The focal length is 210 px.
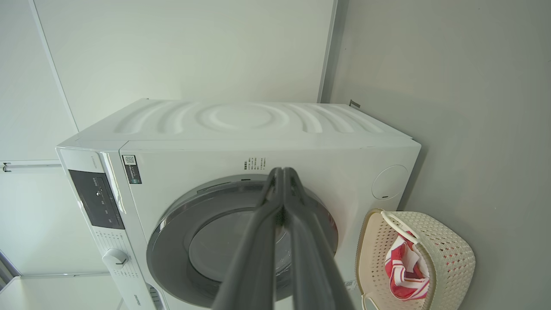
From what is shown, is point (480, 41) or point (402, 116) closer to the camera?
point (480, 41)

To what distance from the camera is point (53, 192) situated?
0.94 metres

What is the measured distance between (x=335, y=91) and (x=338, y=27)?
25.0cm

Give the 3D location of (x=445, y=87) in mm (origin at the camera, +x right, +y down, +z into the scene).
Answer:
(395, -194, 476)

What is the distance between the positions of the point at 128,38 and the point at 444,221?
3.698ft

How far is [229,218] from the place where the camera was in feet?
1.60

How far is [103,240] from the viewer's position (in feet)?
1.55

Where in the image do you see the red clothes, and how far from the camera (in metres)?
(402, 271), 0.460 metres

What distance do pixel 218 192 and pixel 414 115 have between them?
550 mm

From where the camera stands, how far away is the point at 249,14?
30.42 inches

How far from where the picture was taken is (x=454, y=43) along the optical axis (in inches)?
17.76

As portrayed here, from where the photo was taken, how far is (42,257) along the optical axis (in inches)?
43.41

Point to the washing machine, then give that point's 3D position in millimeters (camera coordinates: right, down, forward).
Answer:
(241, 128), at (-82, -101, 508)

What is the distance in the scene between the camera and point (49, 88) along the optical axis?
760mm

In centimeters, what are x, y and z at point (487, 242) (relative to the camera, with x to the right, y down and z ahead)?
(39.4, 13.2, 37.2)

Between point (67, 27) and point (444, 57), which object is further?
point (67, 27)

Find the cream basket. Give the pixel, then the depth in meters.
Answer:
(452,254), 0.386 meters

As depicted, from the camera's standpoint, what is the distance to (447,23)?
1.507ft

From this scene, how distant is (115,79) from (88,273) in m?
1.14
